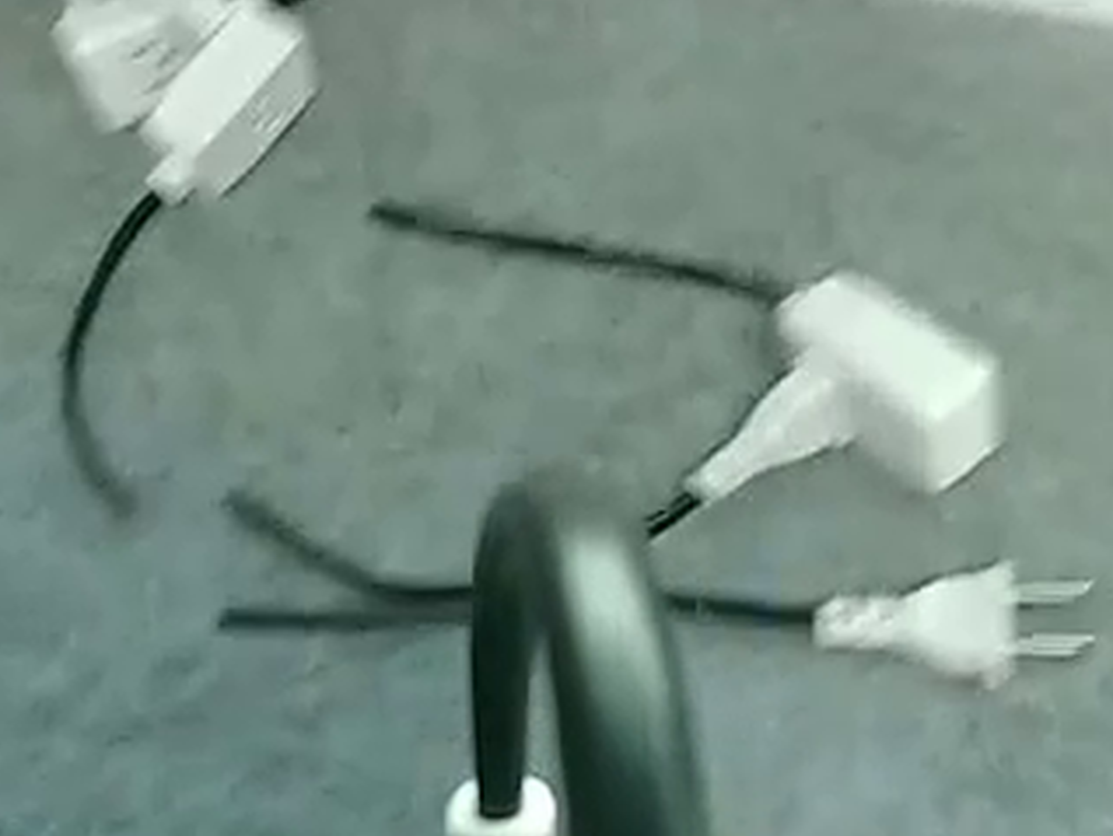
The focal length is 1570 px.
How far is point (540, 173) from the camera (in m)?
0.43
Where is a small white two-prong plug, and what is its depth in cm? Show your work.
Pixel: (953, 624)
Edge pixels: (945, 578), (966, 680)
Size in pixels = sqrt((966 - 945)^2 + (680 - 578)^2) = 104 px
True size ≈ 2.1 cm
Depth = focal length * true size / size in pixels = 1570 * 2.1 / 104 = 31.7 cm
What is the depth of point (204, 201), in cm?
44.1
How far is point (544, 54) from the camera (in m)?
0.46
